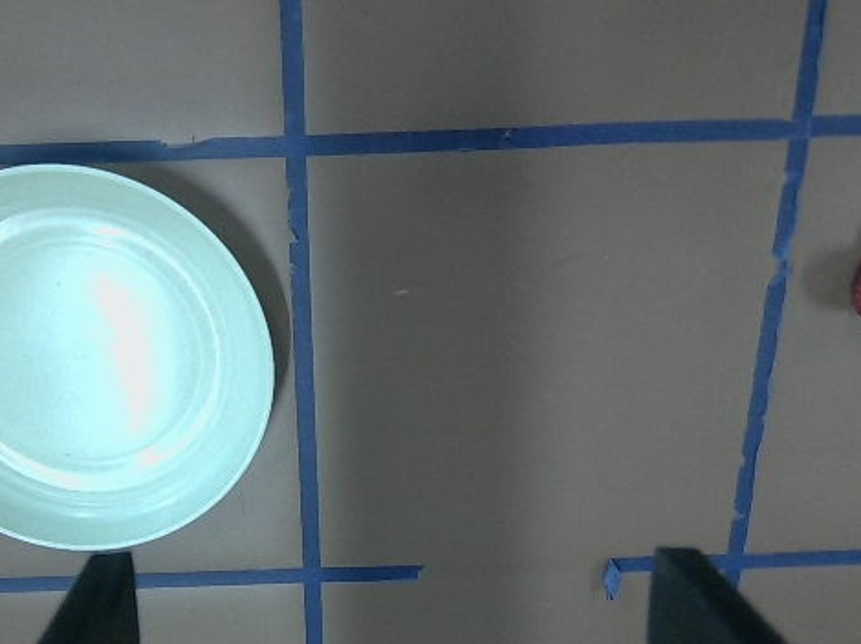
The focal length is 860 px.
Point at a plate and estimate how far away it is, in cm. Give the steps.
Location: (68, 339)
Edge pixels: (68, 167), (68, 547)
Size in the image = 547 − 167 = 380 px
True size ≈ 19.5 cm
Distance = focal length × true size / size in the image = 860 × 19.5 / 380 = 44.1 cm
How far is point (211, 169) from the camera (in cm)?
40.7
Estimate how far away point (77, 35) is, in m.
0.388
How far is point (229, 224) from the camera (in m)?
0.416
